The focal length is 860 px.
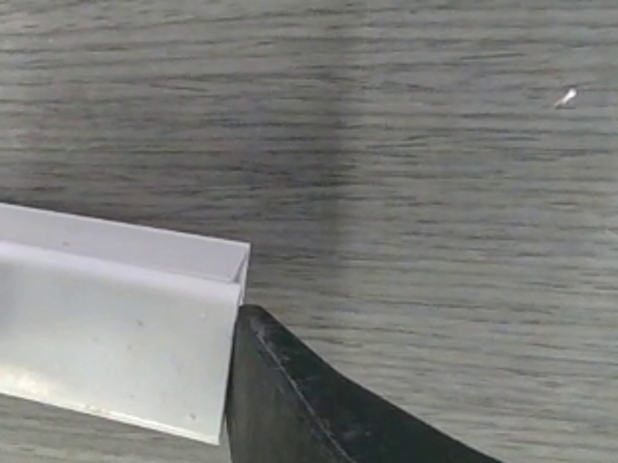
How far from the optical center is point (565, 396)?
0.17 meters

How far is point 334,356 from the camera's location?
166mm

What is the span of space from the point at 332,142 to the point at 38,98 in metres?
0.05

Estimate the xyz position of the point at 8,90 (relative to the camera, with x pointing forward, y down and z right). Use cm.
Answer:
(15.4, -2.7, -5.6)

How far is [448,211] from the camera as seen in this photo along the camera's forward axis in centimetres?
15.6

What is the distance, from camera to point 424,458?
0.09 metres

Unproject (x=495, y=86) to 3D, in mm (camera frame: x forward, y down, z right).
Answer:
(150, -24, 29)

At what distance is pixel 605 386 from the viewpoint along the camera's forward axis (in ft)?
0.54

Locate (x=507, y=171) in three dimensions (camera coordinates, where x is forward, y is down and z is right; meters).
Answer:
(0.154, -0.010, 0.032)

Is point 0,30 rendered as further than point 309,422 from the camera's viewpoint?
Yes

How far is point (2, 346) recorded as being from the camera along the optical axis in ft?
0.47

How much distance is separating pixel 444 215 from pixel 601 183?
2.4cm

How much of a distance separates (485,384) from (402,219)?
3.4cm

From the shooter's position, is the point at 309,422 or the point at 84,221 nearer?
the point at 309,422

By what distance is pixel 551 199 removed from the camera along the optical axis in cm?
15.5

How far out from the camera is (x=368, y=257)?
0.16 metres

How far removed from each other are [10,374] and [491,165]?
9.0 cm

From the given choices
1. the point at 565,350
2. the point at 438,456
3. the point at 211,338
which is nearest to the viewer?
the point at 438,456

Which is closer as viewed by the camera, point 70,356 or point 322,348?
point 70,356

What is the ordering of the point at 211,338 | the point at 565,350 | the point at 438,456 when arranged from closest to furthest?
the point at 438,456 → the point at 211,338 → the point at 565,350

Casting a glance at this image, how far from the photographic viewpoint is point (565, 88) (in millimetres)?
149

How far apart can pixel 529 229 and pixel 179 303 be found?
0.06 m
